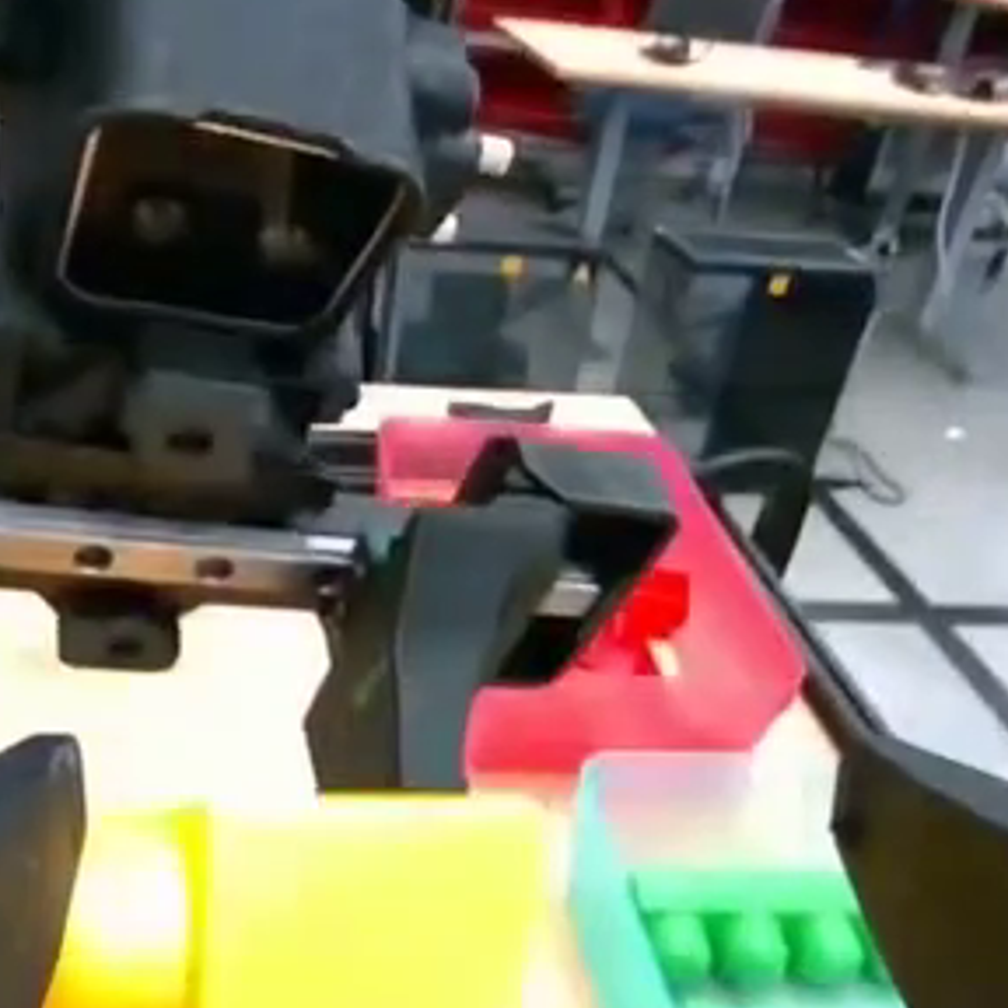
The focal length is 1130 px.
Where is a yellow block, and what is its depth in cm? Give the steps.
Location: (365, 894)
Edge pixels: (197, 959), (530, 959)
Span in the image = 530 - 197 = 333 px
Real span ≈ 3.6 cm
Distance from the camera = focal length × real span / span in the image = 1130 × 3.6 / 333 = 12.2 cm
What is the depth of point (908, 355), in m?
3.472
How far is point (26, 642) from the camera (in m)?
0.584
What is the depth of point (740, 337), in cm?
249.4
